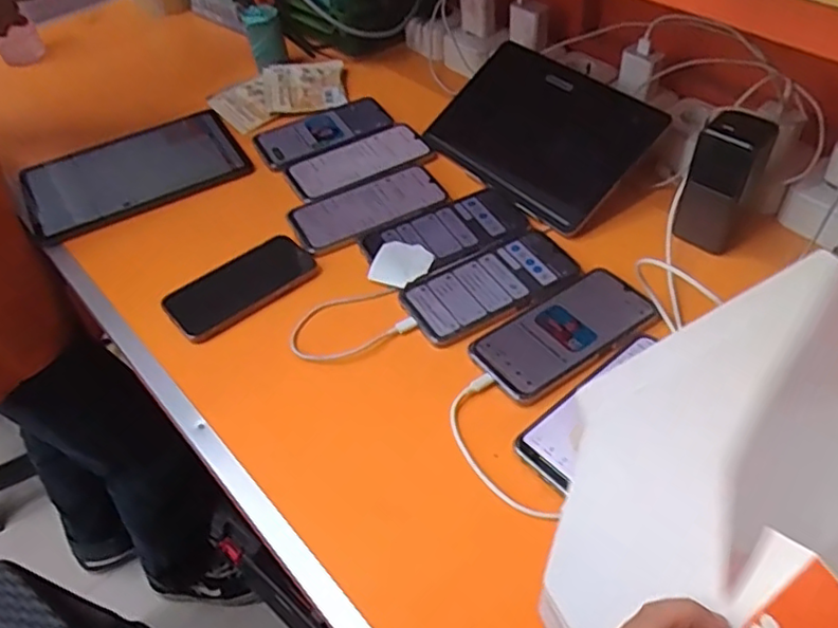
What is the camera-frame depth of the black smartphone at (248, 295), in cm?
66.8
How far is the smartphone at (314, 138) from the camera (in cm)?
84.5
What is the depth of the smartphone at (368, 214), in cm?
74.2
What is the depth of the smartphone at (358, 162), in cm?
79.9
